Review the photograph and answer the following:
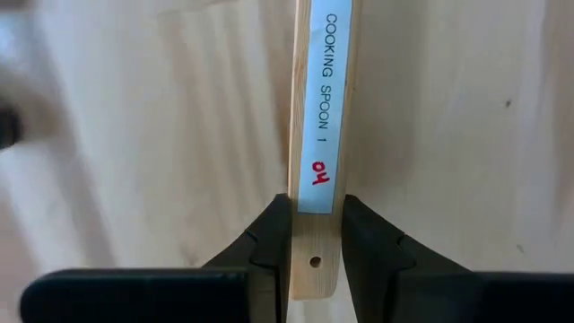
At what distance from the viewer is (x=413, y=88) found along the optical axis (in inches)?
4.08

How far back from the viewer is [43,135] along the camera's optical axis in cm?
12.4

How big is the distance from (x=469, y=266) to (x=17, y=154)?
203 mm

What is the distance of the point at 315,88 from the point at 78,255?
0.461 ft

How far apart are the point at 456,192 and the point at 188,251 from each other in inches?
4.64

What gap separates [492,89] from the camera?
0.331 feet

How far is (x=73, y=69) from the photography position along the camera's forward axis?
0.114m

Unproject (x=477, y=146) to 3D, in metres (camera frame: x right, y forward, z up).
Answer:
(0.070, 0.107, 0.006)

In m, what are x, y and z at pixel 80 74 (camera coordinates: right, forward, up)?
(-0.083, 0.115, 0.036)

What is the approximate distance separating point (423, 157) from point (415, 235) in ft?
0.111

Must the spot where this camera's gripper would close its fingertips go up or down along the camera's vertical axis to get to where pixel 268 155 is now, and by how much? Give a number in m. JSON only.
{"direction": "up", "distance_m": 0.022}

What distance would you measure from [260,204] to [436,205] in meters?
0.071

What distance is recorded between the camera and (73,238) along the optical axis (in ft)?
0.454

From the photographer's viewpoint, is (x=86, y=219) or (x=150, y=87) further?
(x=86, y=219)

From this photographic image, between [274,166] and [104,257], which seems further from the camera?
[104,257]

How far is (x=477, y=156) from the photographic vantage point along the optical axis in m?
0.108

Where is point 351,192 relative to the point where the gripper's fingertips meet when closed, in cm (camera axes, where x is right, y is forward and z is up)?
(1.5, 0.8, 0.7)

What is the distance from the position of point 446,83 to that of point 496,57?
0.017m

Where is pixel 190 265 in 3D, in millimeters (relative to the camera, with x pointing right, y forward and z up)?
(-46, 136, -48)

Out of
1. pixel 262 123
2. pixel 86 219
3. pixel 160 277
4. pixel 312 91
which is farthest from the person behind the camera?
pixel 86 219

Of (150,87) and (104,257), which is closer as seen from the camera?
(150,87)

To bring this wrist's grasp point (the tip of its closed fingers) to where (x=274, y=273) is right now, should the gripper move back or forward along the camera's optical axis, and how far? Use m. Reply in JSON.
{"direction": "back", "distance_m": 0.045}

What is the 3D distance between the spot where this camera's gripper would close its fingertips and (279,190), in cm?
2.0

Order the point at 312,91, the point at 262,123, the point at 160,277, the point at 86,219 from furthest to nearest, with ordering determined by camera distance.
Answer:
the point at 86,219, the point at 262,123, the point at 312,91, the point at 160,277

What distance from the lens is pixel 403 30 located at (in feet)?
0.323

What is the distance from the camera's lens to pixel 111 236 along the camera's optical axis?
5.35 inches

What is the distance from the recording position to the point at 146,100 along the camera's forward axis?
0.115m
